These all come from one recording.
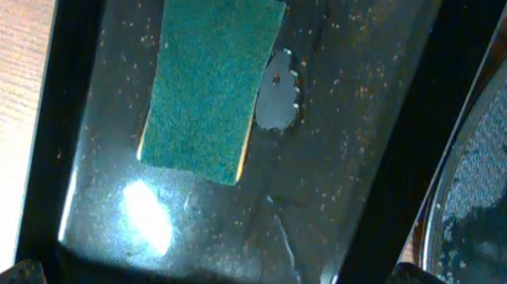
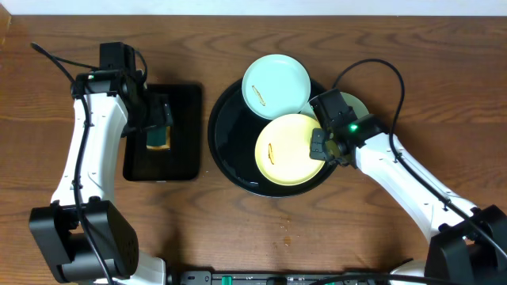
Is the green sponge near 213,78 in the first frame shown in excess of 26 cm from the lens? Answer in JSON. {"result": false}
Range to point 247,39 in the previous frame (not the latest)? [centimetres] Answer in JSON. {"result_cm": 18.5}
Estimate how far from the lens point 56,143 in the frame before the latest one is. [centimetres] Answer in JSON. {"result_cm": 19.9}
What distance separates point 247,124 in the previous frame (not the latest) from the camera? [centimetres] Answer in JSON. {"result_cm": 19.5}
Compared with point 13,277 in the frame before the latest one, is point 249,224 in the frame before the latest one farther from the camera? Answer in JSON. {"result": true}
